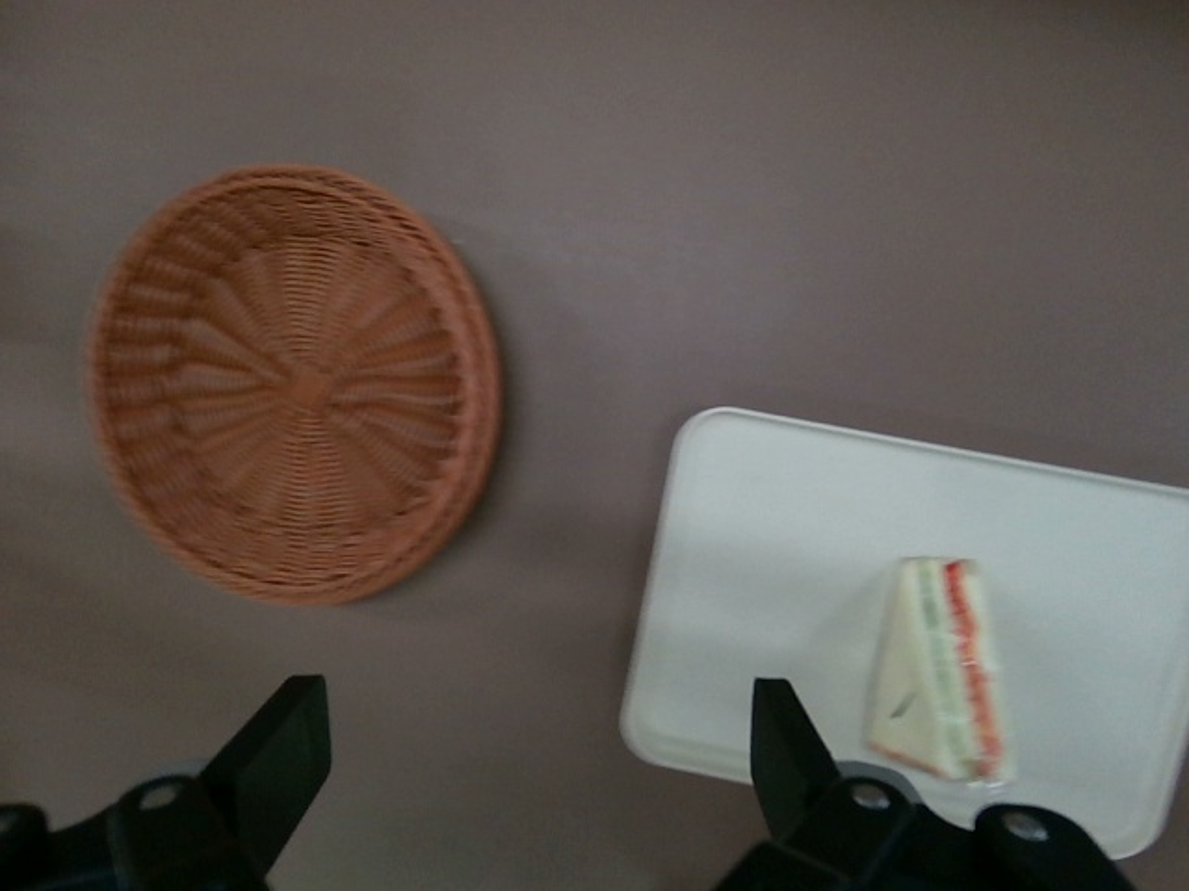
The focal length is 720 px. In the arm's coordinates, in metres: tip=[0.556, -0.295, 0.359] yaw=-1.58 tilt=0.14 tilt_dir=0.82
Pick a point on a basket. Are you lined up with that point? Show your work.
Basket: at (294, 385)
Spot straight below the gripper: (631, 492)
Gap right in the image ~ -0.241 m
Gap up in the image ~ 0.079 m
Image right, in the arm's axes = (cos(yaw), sin(yaw)) = (cos(-1.58), sin(-1.58)) = (-0.009, -1.000)
Image up, in the arm's axes = (-sin(yaw), cos(yaw)) = (1.000, -0.009)
Move = gap right * image right + gap up * image up = -0.241 * (-0.009, -1.000) + 0.079 * (1.000, -0.009) = (0.081, 0.240) m
New position = tip + move = (0.556, -0.295) + (0.081, 0.240) = (0.637, -0.055) m
Distance to move = sqrt(0.081**2 + 0.240**2) = 0.253 m
Lined up (within 0.02 m)? 0.253 >= 0.02, so no
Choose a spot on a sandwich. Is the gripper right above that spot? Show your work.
Sandwich: at (942, 669)
Spot straight below the gripper: (631, 492)
Gap right in the image ~ 0.207 m
Gap up in the image ~ -0.114 m
Image right, in the arm's axes = (cos(yaw), sin(yaw)) = (cos(-1.58), sin(-1.58)) = (-0.009, -1.000)
Image up, in the arm's axes = (-sin(yaw), cos(yaw)) = (1.000, -0.009)
Move = gap right * image right + gap up * image up = 0.207 * (-0.009, -1.000) + (-0.114) * (1.000, -0.009) = (-0.116, -0.206) m
New position = tip + move = (0.556, -0.295) + (-0.116, -0.206) = (0.440, -0.501) m
Distance to move = sqrt((-0.116)**2 + (-0.206)**2) = 0.236 m
Lined up (within 0.02 m)? 0.236 >= 0.02, so no
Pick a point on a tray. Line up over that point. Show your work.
Tray: at (781, 559)
Spot straight below the gripper: (631, 492)
Gap right in the image ~ 0.106 m
Gap up in the image ~ -0.048 m
Image right, in the arm's axes = (cos(yaw), sin(yaw)) = (cos(-1.58), sin(-1.58)) = (-0.009, -1.000)
Image up, in the arm's axes = (-sin(yaw), cos(yaw)) = (1.000, -0.009)
Move = gap right * image right + gap up * image up = 0.106 * (-0.009, -1.000) + (-0.048) * (1.000, -0.009) = (-0.049, -0.106) m
New position = tip + move = (0.556, -0.295) + (-0.049, -0.106) = (0.507, -0.401) m
Distance to move = sqrt((-0.049)**2 + (-0.106)**2) = 0.117 m
Lined up already (within 0.02 m)? 0.117 >= 0.02, so no
